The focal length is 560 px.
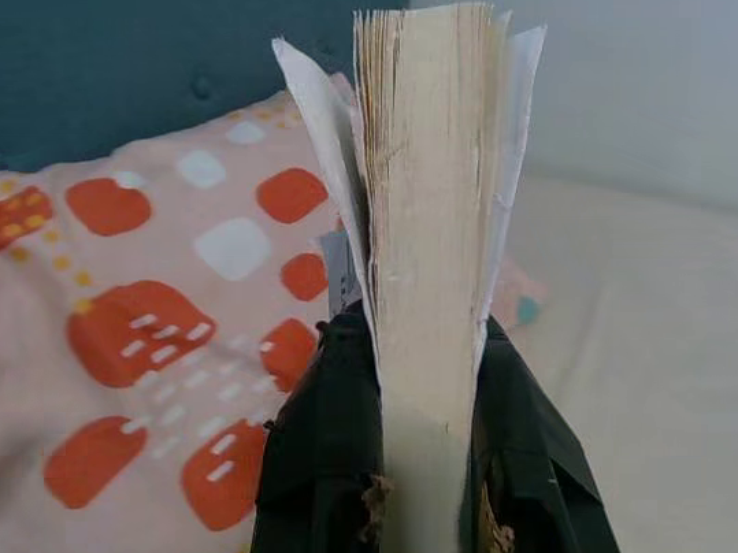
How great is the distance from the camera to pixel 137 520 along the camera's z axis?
33.5cm

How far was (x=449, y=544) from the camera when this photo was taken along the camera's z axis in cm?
7.5

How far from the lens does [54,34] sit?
0.416 m

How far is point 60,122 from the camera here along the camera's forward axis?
1.432ft

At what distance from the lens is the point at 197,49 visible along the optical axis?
1.718 ft

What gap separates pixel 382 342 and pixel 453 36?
4.9cm

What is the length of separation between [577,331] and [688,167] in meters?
0.369

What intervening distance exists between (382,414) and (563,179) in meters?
0.815

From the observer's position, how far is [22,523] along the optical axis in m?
0.301

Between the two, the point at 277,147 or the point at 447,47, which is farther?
the point at 277,147

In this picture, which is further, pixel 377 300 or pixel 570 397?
pixel 570 397

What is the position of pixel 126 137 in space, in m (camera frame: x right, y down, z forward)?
(-0.218, -0.125, 0.486)

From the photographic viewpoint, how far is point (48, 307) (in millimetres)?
318

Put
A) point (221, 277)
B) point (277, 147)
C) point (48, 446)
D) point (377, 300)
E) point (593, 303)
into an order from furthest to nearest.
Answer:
point (593, 303)
point (277, 147)
point (221, 277)
point (48, 446)
point (377, 300)

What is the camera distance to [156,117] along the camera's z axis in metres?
0.506

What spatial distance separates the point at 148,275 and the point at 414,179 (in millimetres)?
321

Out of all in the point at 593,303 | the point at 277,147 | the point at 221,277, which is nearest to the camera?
the point at 221,277

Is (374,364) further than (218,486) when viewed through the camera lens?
No

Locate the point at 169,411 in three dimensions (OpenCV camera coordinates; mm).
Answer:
(-127, 85, 351)

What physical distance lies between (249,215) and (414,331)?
37.5cm

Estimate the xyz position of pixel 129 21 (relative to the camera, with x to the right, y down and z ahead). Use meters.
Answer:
(-0.206, -0.219, 0.461)

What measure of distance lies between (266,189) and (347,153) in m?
0.374

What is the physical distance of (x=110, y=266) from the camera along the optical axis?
1.145ft
